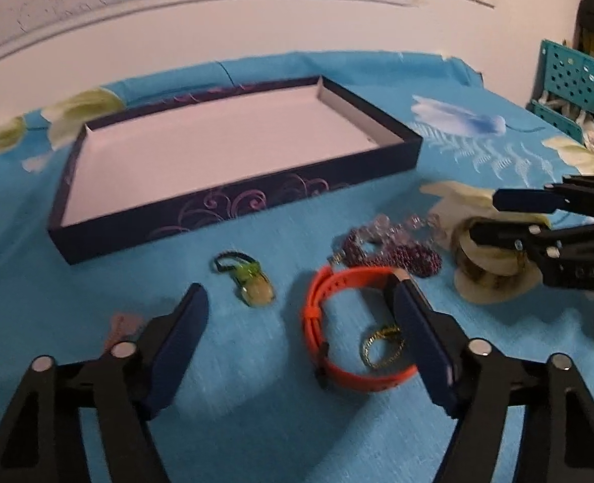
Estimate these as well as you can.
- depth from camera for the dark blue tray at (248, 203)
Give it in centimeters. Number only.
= 20.6
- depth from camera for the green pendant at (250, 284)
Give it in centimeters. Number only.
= 16.4
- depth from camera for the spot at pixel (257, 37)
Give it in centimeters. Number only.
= 36.6
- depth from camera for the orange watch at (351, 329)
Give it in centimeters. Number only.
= 15.5
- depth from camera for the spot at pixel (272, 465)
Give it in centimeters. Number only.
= 10.6
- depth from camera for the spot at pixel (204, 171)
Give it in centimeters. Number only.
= 24.9
